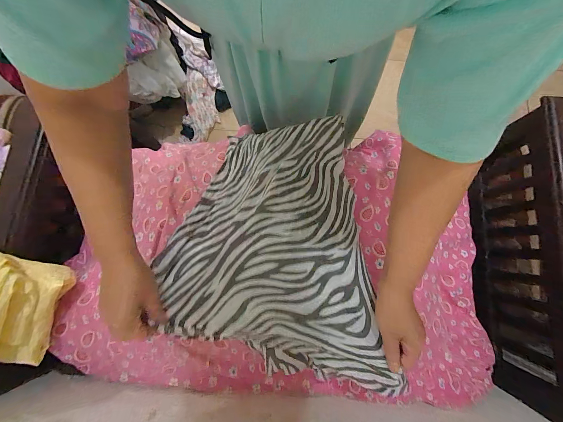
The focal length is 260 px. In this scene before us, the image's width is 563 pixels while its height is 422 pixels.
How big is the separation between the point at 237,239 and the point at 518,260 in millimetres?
689

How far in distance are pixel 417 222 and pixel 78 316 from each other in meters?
0.60

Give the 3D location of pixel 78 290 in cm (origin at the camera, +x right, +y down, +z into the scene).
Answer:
(-38.6, 15.1, 52.5)

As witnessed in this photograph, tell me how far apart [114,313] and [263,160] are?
0.31m

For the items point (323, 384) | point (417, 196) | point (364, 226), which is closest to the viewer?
point (417, 196)

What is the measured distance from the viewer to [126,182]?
1.099 feet

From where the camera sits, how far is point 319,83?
1.516 ft

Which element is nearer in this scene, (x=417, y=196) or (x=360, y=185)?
(x=417, y=196)

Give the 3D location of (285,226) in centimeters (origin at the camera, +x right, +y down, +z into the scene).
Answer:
(0.6, 2.4, 42.2)

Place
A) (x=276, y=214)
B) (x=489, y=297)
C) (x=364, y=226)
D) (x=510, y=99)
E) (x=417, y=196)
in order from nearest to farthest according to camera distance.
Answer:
(x=510, y=99), (x=417, y=196), (x=276, y=214), (x=364, y=226), (x=489, y=297)

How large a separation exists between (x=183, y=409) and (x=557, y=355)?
734 mm

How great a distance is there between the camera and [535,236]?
0.60m

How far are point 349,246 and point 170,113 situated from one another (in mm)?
995

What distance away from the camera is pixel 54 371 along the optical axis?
59.2 centimetres

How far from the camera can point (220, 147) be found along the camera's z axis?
1.850 feet

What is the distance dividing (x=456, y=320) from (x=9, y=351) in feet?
2.61

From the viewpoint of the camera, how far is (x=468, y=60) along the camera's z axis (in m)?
0.19

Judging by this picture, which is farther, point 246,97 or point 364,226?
point 246,97

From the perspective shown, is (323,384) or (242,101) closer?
(323,384)

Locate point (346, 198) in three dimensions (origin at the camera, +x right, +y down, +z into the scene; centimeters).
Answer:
(11.4, -2.2, 45.6)

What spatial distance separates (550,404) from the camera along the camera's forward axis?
0.52 m

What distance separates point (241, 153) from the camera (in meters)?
0.52

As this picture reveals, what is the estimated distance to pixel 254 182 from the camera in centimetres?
46.7
